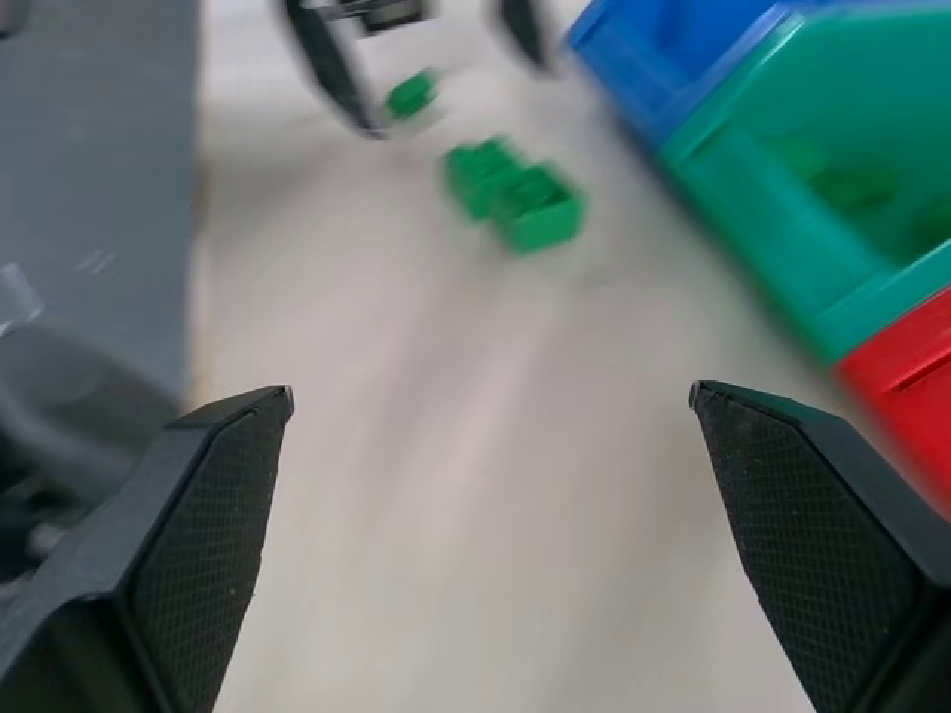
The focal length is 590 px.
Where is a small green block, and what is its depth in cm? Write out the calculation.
Location: (413, 95)
Endpoints: (390, 109), (435, 83)
Apparent size = √((435 - 390)² + (109 - 83)²) = 52 px
Physical size ≈ 2.8 cm
Distance = focal length · physical size / apparent size = 590 · 2.8 / 52 = 31.8 cm
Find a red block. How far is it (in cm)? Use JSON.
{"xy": [899, 370], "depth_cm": 16.2}
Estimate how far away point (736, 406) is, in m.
0.090
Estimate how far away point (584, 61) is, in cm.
29.3
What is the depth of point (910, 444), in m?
0.163
